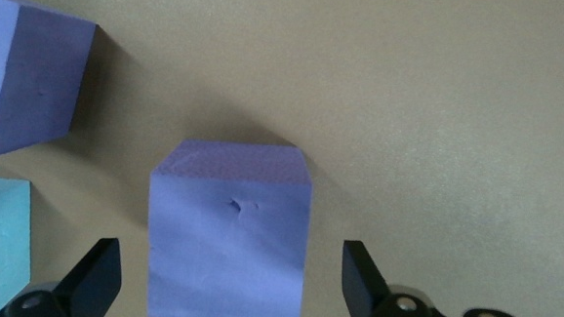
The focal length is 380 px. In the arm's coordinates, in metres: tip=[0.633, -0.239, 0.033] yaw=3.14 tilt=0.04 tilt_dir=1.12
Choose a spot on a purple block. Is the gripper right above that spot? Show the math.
Purple block: pixel (229, 236)
Where the gripper would land: (231, 261)
Gap right in the picture ≈ 0.002 m
Gap up in the picture ≈ 0.021 m
Picture right, in the arm's axes = (cos(yaw), sin(yaw)) = (cos(3.14), sin(3.14)) = (-1.000, 0.002)
Picture up, in the arm's axes = (-sin(yaw), cos(yaw)) = (-0.002, -1.000)
Move = gap right × picture right + gap up × picture up = 0.002 × (-1.000, 0.002) + 0.021 × (-0.002, -1.000) = (-0.002, -0.021) m
Goal = tip + move = (0.633, -0.239) + (-0.002, -0.021) = (0.631, -0.260) m
Distance to move = √((-0.002)² + (-0.021)²) = 0.021 m
Lined up (within 0.02 m)? 0.021 ≥ 0.02, so no
